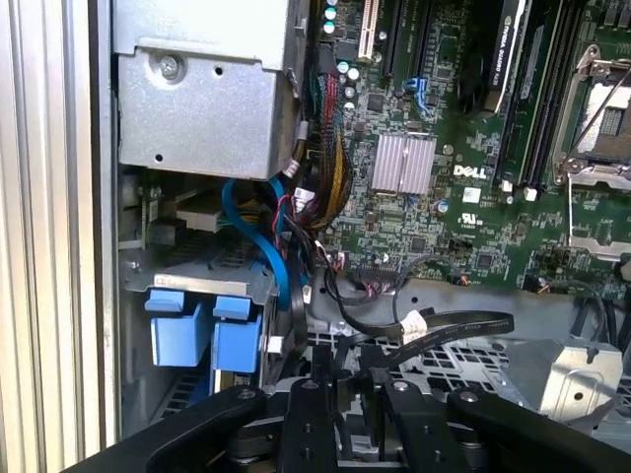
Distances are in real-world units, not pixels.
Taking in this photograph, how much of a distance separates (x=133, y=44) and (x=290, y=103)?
85 mm

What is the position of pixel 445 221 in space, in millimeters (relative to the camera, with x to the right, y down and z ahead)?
(104, -16, 312)

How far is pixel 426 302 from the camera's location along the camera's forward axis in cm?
34.3

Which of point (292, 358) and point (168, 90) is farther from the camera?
point (292, 358)

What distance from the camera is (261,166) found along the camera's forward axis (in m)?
0.16

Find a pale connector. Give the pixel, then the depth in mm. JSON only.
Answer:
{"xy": [413, 321], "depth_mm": 210}

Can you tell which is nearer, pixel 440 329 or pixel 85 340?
pixel 440 329

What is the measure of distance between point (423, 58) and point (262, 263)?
18.4cm

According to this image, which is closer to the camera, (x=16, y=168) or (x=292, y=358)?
(x=292, y=358)

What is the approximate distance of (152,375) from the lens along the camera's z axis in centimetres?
24.0

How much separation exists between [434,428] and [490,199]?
25.8cm

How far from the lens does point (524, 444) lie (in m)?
0.09

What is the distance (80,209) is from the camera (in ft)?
1.08

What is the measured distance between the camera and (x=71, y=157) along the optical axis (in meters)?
0.32

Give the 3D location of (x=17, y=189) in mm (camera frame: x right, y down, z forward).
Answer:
(-252, -43, 324)

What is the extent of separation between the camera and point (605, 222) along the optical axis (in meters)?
0.31

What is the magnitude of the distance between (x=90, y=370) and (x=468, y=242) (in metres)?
0.36

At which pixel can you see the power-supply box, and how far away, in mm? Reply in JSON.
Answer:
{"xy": [198, 89], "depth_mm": 153}

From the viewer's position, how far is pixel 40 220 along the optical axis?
1.085 feet
